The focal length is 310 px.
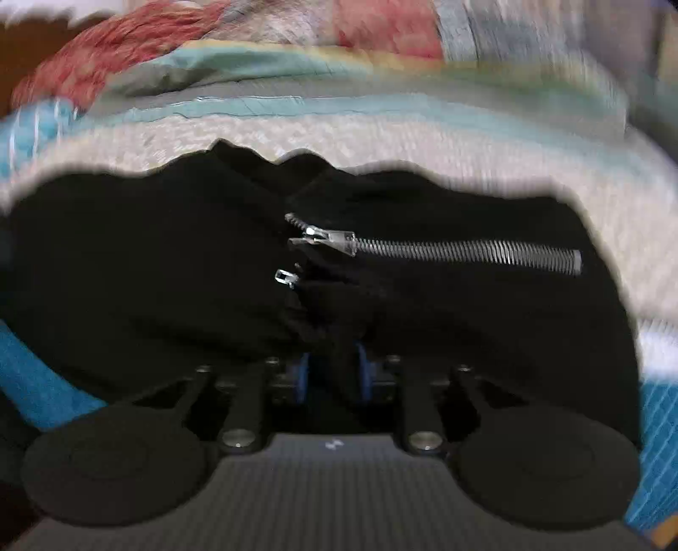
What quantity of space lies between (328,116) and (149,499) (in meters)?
0.478

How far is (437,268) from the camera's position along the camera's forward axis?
6.39 inches

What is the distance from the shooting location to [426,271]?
16.2 cm

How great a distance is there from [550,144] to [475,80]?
0.216m

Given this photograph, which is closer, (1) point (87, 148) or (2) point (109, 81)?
(1) point (87, 148)

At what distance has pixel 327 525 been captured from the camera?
35 mm

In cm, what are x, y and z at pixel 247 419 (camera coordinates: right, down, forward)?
(-1.9, 3.2, 6.2)

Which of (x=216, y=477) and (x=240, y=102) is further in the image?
(x=240, y=102)

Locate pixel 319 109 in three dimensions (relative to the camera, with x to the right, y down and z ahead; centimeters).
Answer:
(-1.9, -25.7, 45.4)

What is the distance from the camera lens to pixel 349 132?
38.2 centimetres

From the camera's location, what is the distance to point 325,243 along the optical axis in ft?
0.569

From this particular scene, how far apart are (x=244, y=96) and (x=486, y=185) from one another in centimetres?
47.8

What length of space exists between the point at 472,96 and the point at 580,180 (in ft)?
0.979

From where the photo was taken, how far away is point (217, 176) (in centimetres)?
20.5

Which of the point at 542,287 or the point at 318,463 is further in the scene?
the point at 542,287

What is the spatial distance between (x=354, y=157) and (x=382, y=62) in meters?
0.359

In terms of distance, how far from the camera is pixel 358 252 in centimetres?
17.1

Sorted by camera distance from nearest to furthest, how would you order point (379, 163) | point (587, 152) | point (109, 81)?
1. point (379, 163)
2. point (587, 152)
3. point (109, 81)

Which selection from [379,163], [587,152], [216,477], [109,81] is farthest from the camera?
[109,81]

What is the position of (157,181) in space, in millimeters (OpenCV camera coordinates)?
(-137, -71, 215)

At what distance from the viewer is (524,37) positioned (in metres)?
0.502

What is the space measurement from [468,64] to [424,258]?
2.018 feet

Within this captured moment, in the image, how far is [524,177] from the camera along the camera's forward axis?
29.4cm
